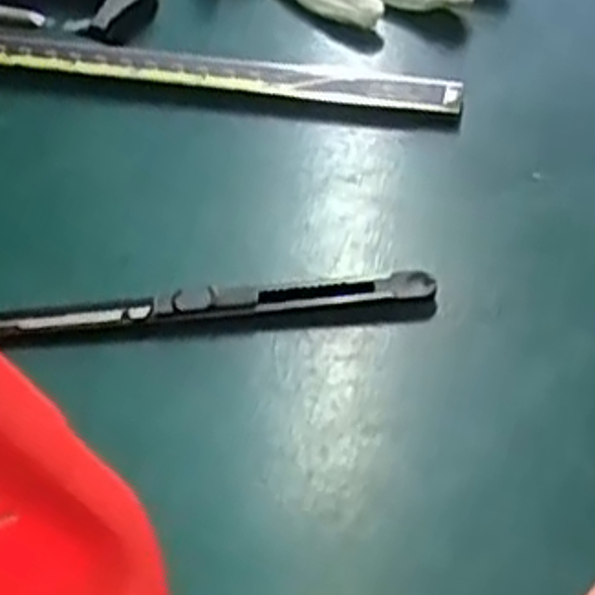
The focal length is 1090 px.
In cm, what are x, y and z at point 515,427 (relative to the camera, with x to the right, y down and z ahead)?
(6.2, 3.7, 31.1)

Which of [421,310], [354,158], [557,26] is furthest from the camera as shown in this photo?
[557,26]

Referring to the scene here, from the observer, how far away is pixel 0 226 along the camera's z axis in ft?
1.243

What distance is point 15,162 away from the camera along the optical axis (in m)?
0.391

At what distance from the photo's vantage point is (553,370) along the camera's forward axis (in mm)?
322

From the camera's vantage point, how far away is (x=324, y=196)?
381 mm

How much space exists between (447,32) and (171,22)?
0.388 feet

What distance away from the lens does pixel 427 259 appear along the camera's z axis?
1.155 ft

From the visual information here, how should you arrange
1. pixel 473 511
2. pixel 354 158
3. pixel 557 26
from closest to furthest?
pixel 473 511, pixel 354 158, pixel 557 26

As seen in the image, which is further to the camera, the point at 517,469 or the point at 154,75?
the point at 154,75

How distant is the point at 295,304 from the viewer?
33.7 cm

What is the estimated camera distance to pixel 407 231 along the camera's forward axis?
14.22 inches

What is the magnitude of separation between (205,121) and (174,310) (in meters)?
0.095

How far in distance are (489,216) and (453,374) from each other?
69 millimetres

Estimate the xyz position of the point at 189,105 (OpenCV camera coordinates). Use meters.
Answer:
(-0.039, -0.070, 0.402)

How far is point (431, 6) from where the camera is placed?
0.427 meters

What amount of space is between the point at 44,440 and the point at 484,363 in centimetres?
14.4

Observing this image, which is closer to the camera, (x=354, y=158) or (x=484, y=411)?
(x=484, y=411)

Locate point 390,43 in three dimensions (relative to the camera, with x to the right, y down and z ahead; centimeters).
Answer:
(3.6, -9.9, 42.4)

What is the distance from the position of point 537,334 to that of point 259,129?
0.426 ft

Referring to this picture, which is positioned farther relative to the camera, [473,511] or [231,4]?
[231,4]

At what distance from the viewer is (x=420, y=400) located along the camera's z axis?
1.047 ft

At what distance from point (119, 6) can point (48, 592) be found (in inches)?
9.60
